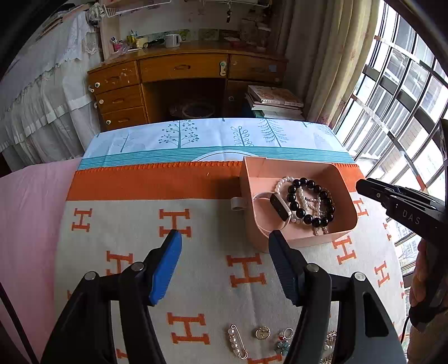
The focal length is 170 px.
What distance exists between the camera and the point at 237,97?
929 millimetres

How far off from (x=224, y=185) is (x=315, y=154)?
233 mm

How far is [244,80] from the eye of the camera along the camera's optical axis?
84.2 centimetres

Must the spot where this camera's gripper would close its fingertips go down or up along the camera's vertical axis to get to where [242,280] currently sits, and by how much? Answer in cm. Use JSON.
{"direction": "down", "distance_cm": 8.1}

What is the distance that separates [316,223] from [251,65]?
91.2cm

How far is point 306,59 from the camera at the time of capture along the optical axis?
2.033 ft

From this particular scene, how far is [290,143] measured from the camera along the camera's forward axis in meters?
0.360

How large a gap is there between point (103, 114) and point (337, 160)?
127.8 cm

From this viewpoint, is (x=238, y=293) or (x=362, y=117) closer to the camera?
(x=238, y=293)

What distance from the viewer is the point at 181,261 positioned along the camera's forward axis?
0.207 metres

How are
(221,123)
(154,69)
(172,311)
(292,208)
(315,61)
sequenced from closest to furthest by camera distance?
(172,311), (292,208), (221,123), (315,61), (154,69)

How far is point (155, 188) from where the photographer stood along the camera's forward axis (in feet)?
0.871

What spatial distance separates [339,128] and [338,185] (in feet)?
2.712

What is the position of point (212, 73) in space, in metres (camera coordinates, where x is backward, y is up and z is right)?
(-0.796, 0.645, -0.060)

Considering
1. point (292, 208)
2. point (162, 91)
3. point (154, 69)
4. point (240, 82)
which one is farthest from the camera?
point (162, 91)

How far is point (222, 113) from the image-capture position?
1.040 m

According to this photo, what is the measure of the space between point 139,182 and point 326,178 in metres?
0.339

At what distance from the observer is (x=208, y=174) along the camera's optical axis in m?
0.289

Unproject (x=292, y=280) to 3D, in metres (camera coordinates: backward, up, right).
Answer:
(-0.071, -0.044, 0.034)

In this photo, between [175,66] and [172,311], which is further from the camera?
[175,66]

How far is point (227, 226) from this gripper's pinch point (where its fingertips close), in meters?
0.111

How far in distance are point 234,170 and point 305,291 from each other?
0.812 ft

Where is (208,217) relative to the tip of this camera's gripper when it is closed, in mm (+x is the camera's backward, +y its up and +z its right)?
(-115, -5, -21)

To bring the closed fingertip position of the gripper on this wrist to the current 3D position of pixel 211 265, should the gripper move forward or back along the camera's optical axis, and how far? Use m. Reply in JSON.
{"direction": "forward", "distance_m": 0.077}

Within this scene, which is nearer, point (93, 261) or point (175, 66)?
point (93, 261)

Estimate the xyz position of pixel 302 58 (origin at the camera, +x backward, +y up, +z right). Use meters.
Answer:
(-0.655, 0.716, 0.432)

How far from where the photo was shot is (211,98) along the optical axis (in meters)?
1.183
